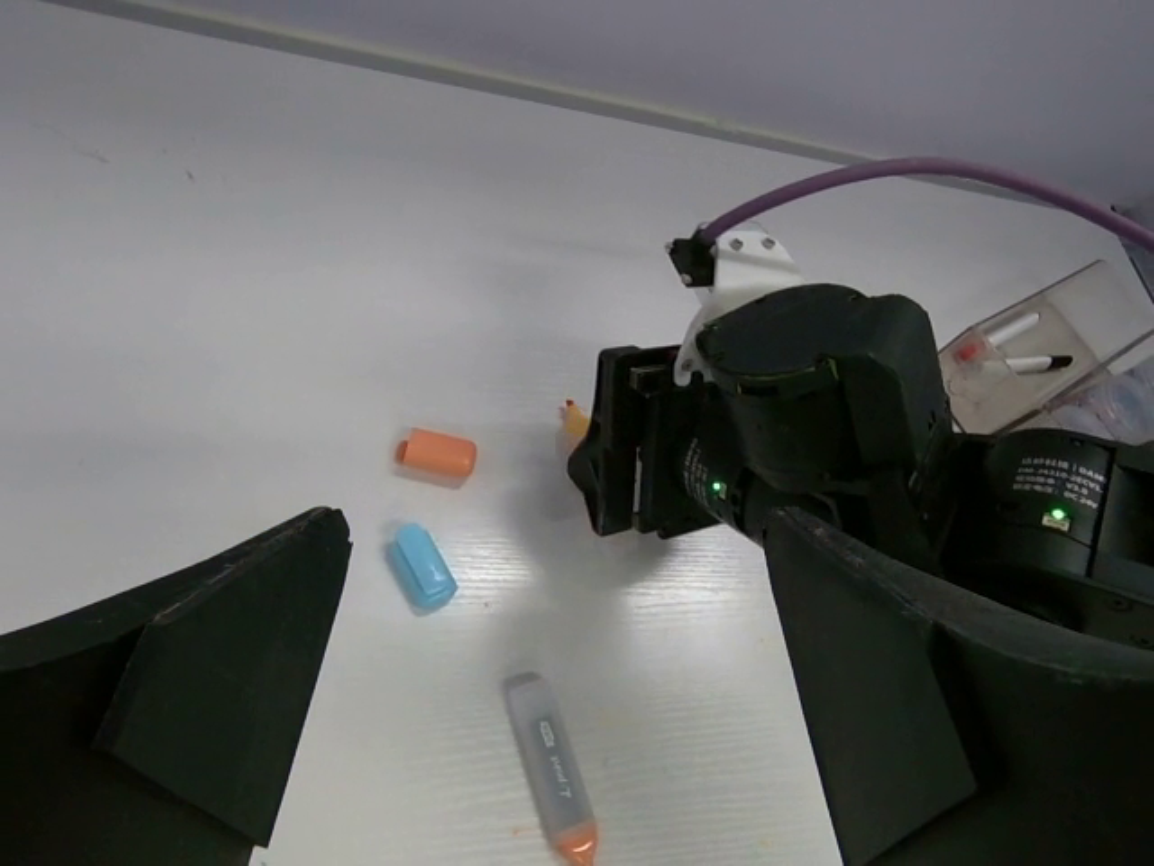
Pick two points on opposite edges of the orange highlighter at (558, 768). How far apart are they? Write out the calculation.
Real size ≈ 2.5 cm
Edge pixels: (529, 778), (576, 763)
Size in pixels = √((576 − 529)² + (778 − 763)²) = 49 px
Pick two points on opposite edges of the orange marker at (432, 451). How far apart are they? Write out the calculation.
Real size ≈ 4.4 cm
Edge pixels: (400, 443), (475, 462)
Size in pixels = √((475 − 400)² + (462 − 443)²) = 77 px
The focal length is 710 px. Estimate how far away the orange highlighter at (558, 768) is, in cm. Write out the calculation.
Distance from the camera = focal length × real size ÷ size in pixels = 710 × 2.5 ÷ 49 = 36.2 cm
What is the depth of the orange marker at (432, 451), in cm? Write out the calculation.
Distance from the camera = focal length × real size ÷ size in pixels = 710 × 4.4 ÷ 77 = 40.6 cm
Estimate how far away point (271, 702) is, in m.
0.115
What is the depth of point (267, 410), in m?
0.399
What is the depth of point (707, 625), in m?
0.427
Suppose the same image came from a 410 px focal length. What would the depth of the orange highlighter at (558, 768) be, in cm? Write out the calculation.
Distance from the camera = focal length × real size ÷ size in pixels = 410 × 2.5 ÷ 49 = 20.9 cm
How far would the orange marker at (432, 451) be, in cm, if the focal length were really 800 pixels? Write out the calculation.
Distance from the camera = focal length × real size ÷ size in pixels = 800 × 4.4 ÷ 77 = 45.7 cm
